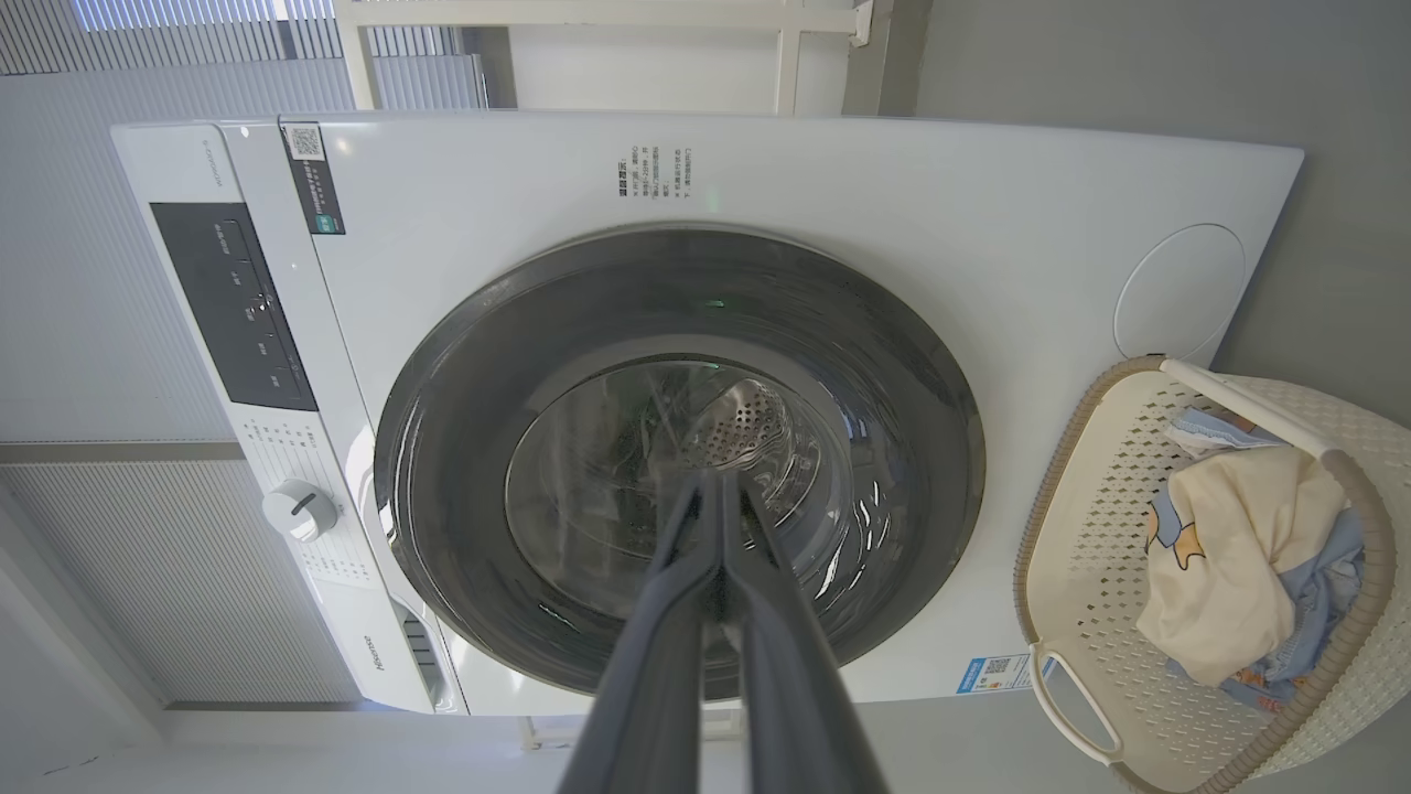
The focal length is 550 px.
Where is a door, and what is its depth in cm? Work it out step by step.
Location: (462, 385)
Endpoints: (376, 489), (979, 418)
Size in pixels = √((979 − 376)² + (489 − 418)²) = 607 px
Real size ≈ 42.5 cm
Distance from the camera = focal length × real size / size in pixels = 550 × 42.5 / 607 = 38.5 cm
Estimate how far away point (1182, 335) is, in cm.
39.9
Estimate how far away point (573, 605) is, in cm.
50.2
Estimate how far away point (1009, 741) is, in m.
0.718
